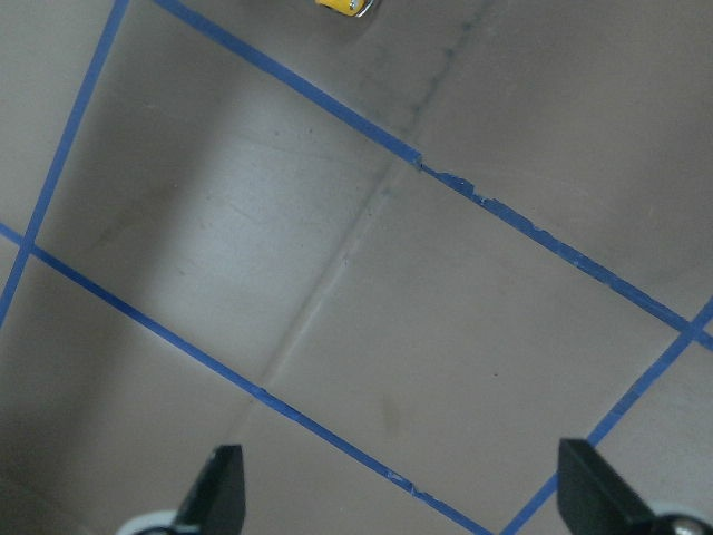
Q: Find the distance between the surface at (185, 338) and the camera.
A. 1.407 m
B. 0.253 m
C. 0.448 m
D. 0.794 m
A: C
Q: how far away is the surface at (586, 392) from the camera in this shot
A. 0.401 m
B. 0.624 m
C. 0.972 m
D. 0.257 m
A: A
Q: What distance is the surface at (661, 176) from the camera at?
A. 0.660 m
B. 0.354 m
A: B
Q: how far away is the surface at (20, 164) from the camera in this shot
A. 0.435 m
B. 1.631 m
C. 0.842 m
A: A
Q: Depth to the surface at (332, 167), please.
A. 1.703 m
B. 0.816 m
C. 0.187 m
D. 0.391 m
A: D
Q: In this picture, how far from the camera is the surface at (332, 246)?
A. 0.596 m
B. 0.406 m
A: B
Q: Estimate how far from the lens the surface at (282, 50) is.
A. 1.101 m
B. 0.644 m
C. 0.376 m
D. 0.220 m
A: C
